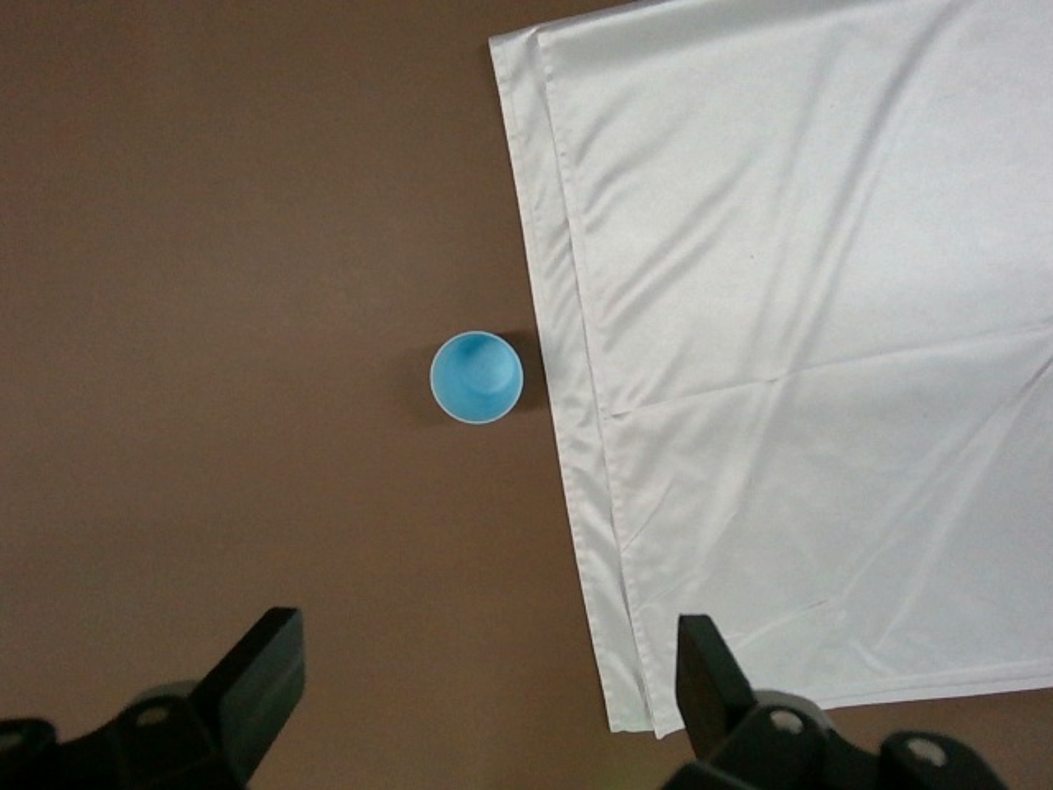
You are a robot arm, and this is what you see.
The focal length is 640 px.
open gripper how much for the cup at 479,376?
~8.6 cm

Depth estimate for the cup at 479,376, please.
~58.7 cm

